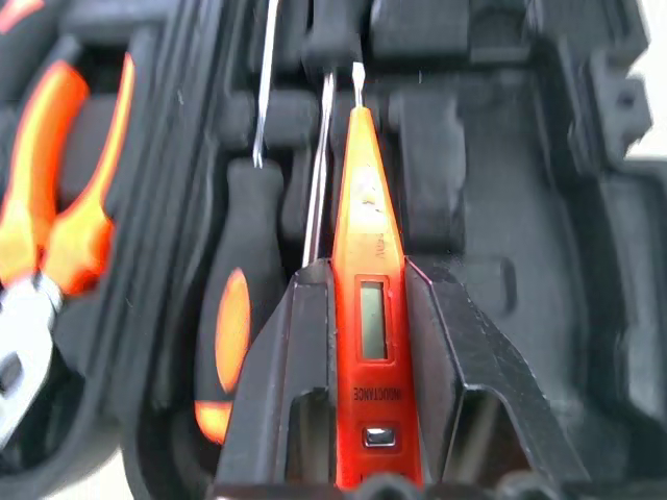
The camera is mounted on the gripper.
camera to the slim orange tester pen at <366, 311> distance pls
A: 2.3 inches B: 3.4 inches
B
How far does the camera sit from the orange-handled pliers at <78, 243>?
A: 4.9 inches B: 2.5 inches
A
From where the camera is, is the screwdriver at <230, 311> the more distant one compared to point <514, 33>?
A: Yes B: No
B
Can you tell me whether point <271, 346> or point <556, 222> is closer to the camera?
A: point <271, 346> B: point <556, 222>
A
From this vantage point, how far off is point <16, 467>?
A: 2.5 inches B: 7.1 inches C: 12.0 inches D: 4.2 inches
D
